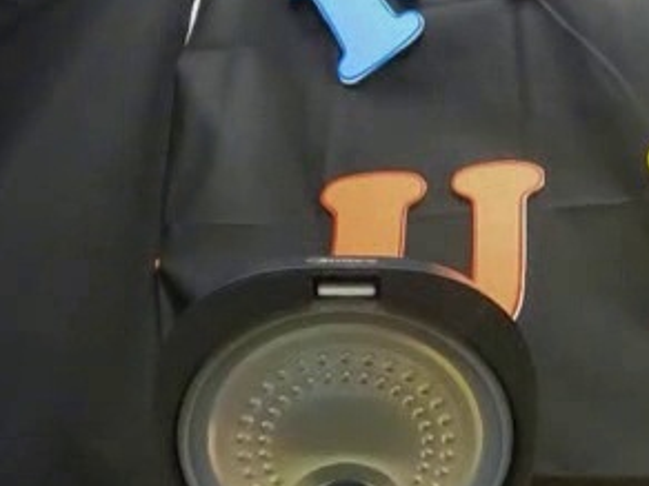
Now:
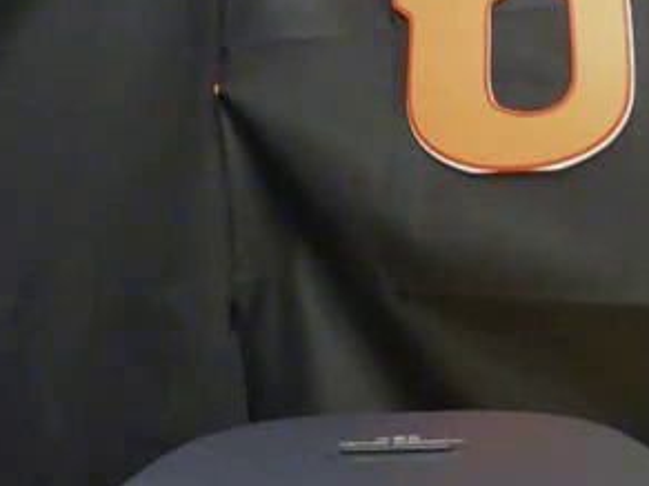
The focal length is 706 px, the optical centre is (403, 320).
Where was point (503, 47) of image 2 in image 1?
[414, 248]
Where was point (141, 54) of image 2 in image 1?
[90, 219]
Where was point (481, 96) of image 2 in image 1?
hidden
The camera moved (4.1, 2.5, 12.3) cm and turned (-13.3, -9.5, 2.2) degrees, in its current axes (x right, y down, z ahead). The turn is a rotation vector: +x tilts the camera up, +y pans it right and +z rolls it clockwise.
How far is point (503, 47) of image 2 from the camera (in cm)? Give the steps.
In image 1: (414, 248)
Lens distortion: too large to triangulate
Depth by eye ≈ 72.6 cm
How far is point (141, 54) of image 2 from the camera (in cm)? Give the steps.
In image 1: (90, 219)
Lens distortion: too large to triangulate
Depth by eye ≈ 84.1 cm
